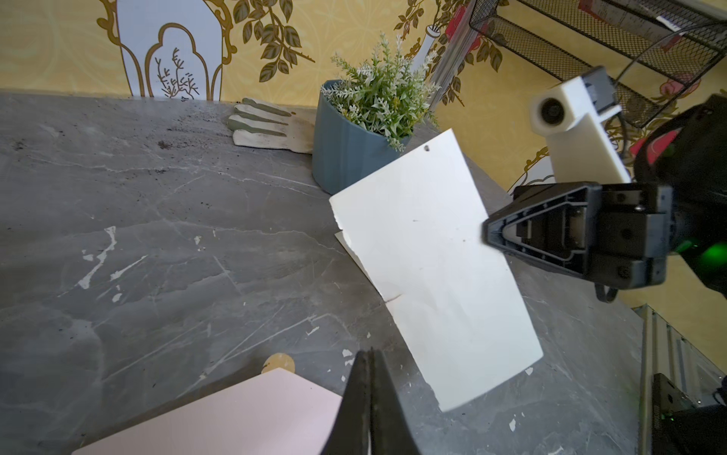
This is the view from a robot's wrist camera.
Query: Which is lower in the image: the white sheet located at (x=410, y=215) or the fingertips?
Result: the fingertips
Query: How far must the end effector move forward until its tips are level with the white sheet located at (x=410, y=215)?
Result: 9.6 cm
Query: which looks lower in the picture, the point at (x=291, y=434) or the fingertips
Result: the point at (x=291, y=434)
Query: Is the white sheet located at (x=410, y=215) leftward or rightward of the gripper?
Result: right
